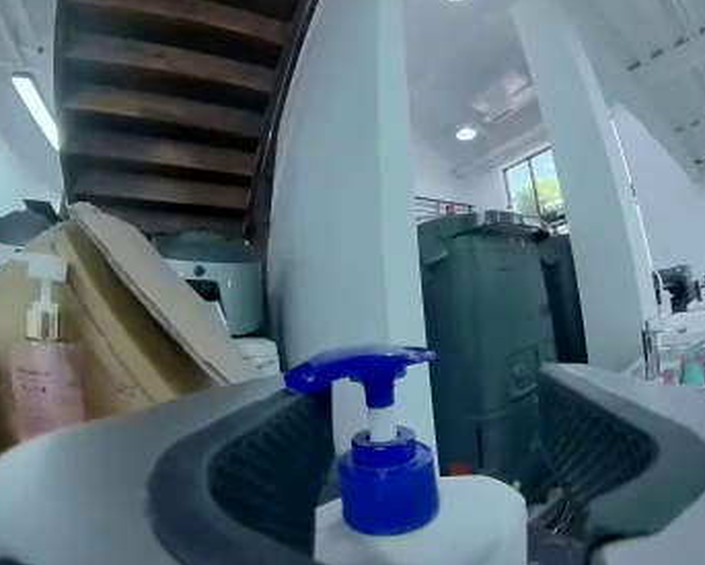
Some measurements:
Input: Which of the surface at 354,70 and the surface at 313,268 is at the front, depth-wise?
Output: The surface at 354,70.
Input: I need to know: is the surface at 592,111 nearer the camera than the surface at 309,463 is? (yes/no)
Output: No.
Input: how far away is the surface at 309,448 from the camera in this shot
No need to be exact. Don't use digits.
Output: Ten centimetres.
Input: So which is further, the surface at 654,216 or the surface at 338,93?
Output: The surface at 654,216.
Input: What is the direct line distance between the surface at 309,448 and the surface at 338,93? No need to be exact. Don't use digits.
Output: One hundred nineteen centimetres.
